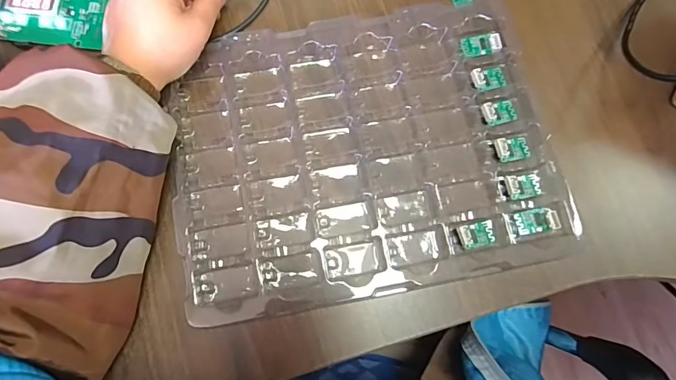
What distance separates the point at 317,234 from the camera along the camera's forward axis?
0.319m

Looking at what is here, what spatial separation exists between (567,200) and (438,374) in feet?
0.536

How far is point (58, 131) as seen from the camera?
241 millimetres

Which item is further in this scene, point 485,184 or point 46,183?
point 485,184

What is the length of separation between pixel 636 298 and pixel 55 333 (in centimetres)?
130.0

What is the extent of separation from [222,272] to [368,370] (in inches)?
6.36

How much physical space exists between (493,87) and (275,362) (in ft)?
0.867

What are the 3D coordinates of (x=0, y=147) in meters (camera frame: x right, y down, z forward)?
(-0.192, -0.024, 0.234)

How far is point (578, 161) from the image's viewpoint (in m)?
0.355

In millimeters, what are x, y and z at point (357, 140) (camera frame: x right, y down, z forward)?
(14, -38, 332)

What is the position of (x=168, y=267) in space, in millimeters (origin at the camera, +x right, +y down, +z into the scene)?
(-122, 55, 309)

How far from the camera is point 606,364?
0.459 m

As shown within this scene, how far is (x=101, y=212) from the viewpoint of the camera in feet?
0.847

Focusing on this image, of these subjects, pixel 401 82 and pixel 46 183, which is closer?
pixel 46 183

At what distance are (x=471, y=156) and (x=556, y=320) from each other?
3.221 ft

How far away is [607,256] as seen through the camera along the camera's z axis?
340 millimetres

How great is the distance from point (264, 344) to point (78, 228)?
0.470 feet

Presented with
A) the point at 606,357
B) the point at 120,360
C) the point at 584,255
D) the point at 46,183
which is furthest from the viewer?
the point at 606,357

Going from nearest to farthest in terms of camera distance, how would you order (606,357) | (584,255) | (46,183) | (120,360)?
(46,183) → (120,360) → (584,255) → (606,357)

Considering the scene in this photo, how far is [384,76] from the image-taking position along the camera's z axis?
1.133ft

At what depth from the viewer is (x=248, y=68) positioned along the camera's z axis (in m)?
0.332

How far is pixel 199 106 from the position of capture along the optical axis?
33.6cm
